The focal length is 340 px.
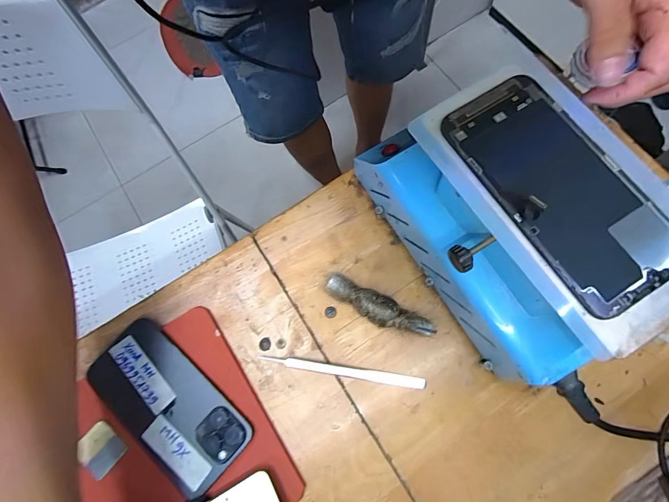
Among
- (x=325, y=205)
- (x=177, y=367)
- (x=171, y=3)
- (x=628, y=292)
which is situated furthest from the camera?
(x=171, y=3)

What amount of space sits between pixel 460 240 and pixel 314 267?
5.91 inches

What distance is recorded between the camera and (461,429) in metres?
0.29

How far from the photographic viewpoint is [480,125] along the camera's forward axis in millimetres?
228

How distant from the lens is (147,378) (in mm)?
317

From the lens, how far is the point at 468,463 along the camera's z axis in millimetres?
285

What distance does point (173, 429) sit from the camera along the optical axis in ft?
0.99

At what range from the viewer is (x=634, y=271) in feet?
0.63

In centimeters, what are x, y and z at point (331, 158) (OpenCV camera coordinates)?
(-0.6, -25.2, 94.1)

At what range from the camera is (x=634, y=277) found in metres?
0.19

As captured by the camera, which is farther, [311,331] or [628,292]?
[311,331]

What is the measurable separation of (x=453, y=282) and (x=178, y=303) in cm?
26.8

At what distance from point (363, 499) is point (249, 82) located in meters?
0.61

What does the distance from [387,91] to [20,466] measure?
2.977 feet

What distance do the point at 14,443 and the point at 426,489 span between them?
0.30 meters

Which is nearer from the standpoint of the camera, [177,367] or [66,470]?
[66,470]

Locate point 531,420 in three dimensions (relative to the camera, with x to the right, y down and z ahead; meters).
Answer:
(0.175, 0.151, 0.291)

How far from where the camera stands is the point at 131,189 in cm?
119.7

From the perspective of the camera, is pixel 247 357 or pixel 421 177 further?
pixel 247 357

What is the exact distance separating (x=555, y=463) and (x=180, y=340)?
0.35 m

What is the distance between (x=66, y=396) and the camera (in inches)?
9.60

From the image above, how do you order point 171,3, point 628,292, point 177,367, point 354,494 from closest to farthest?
point 628,292
point 354,494
point 177,367
point 171,3

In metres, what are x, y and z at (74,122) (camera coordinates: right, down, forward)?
(-0.871, -0.430, 1.183)
